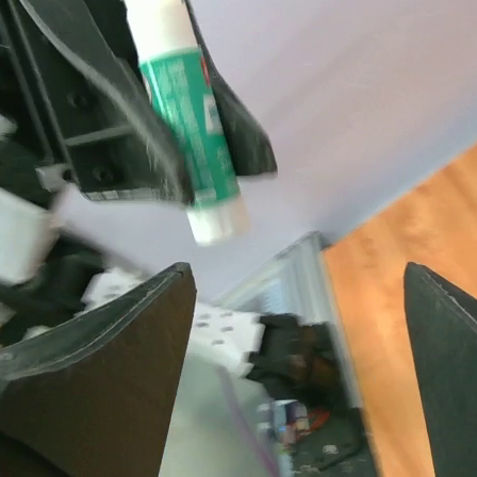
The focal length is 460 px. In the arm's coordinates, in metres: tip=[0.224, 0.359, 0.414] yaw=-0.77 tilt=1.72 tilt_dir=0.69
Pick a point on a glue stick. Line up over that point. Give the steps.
Glue stick: at (169, 55)
Going straight down, the gripper lands at: (280, 274)
Error right in the picture ≈ 0.012 m, after correcting for the viewing angle (in raw pixels, the point is left of the landing spot)
Error up in the picture ≈ 0.029 m
Picture right, in the arm's axes = (cos(yaw), sin(yaw)) = (cos(-0.77), sin(-0.77)) = (0.718, -0.696)
Picture up, in the arm's axes = (-sin(yaw), cos(yaw)) = (0.696, 0.718)
Move = error right × picture right + error up × picture up = 0.012 × (0.718, -0.696) + 0.029 × (0.696, 0.718) = (0.029, 0.012) m
Target = tip + move = (0.224, 0.359) + (0.029, 0.012) = (0.253, 0.371) m
Distance to move = √(0.029² + 0.012²) = 0.031 m
Lined up to begin with (within 0.02 m)? 0.031 ≥ 0.02, so no
